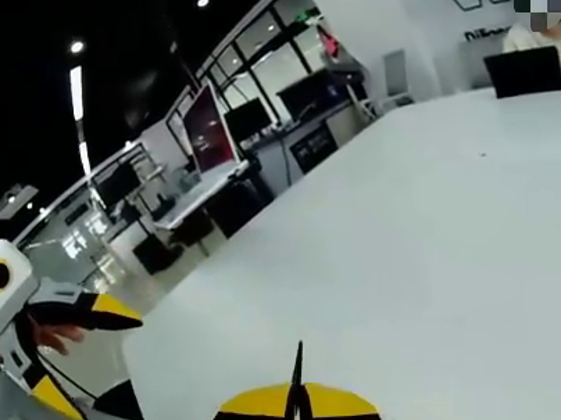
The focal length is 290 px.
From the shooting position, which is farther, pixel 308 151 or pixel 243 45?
pixel 243 45

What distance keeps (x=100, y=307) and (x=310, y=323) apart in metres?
0.204

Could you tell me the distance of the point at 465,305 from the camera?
19.9cm

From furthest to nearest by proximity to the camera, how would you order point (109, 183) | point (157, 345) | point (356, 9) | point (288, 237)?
point (109, 183) > point (356, 9) > point (288, 237) > point (157, 345)

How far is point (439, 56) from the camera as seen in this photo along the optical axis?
187.5 cm

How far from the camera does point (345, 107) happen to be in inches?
93.48

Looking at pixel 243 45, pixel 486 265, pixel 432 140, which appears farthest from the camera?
pixel 243 45

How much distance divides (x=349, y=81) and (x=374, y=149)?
187.6cm

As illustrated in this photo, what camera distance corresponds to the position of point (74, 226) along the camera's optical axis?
410.6cm

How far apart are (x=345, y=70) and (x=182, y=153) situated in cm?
365.4

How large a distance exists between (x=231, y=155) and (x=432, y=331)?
0.645 m

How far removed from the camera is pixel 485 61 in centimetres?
56.8

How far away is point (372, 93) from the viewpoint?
7.598 ft

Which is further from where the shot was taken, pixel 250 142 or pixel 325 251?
pixel 250 142

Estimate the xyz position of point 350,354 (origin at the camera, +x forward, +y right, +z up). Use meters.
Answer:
(0.223, 0.059, -0.122)

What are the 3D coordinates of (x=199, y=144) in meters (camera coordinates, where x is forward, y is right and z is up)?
(0.908, -0.261, 0.212)

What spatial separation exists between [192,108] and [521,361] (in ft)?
3.093

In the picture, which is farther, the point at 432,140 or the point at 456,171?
the point at 432,140

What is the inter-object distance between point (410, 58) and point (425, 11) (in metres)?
0.451

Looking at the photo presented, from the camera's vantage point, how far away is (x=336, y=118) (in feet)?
7.695

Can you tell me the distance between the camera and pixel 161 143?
16.220ft

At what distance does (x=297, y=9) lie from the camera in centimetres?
303.7

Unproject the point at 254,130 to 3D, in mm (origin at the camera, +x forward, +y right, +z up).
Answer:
(2804, -255, 775)
